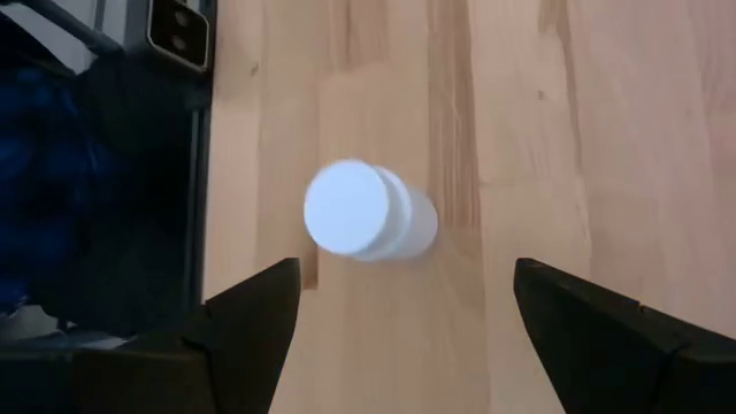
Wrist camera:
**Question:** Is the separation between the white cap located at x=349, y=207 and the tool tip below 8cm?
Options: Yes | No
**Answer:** Yes

